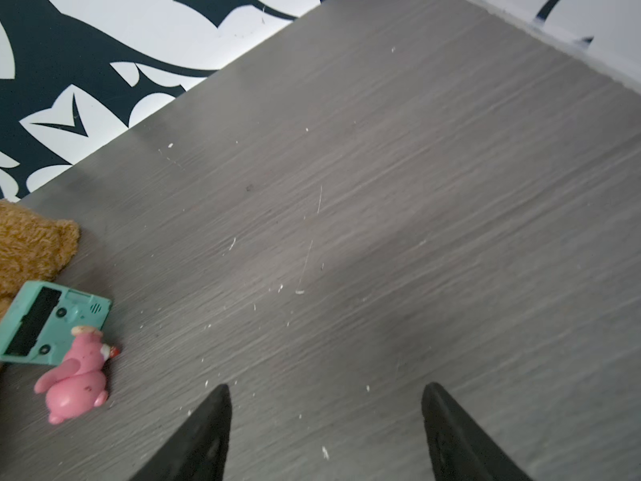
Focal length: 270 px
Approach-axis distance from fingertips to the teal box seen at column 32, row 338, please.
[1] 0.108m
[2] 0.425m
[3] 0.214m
[1] 0.108m
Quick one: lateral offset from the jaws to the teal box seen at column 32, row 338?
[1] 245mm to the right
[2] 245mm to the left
[2] 245mm to the left
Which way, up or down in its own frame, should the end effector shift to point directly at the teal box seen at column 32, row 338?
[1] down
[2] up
[1] down
